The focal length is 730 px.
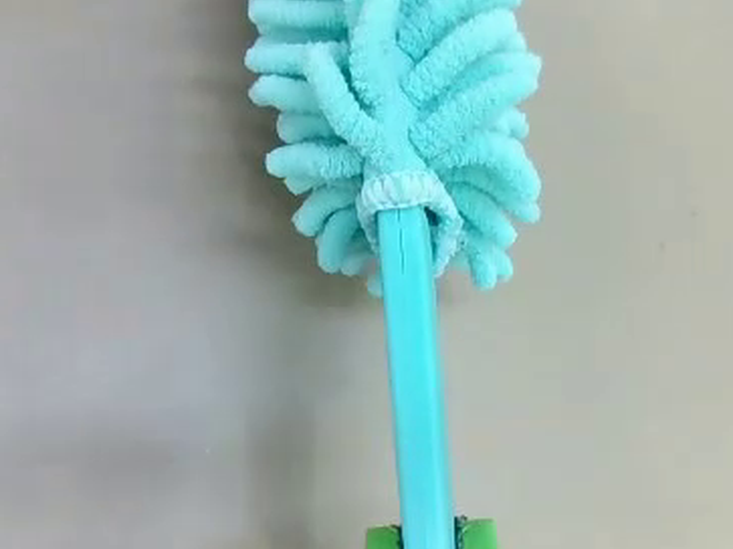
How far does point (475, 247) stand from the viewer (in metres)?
0.163

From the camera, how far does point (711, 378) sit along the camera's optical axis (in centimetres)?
28.1

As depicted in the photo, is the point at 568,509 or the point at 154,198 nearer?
the point at 154,198

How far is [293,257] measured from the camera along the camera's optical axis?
22.8 cm

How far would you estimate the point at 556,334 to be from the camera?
0.843ft

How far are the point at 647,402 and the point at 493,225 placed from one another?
15.0cm

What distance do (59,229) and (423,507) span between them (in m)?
0.140

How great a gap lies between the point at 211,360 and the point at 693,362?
192mm

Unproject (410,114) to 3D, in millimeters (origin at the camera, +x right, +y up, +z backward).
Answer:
(8, 31, -140)

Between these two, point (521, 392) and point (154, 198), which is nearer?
point (154, 198)

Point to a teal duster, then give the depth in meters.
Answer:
(398, 97), 0.138 meters

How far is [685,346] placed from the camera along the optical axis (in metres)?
0.279

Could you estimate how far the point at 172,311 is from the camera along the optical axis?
0.695ft

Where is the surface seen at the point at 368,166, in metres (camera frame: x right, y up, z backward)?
(0.000, 0.021, -0.141)

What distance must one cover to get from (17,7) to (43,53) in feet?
0.068

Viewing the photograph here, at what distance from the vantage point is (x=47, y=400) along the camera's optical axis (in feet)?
0.637

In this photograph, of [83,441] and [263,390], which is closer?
[83,441]

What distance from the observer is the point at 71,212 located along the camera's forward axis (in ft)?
0.678
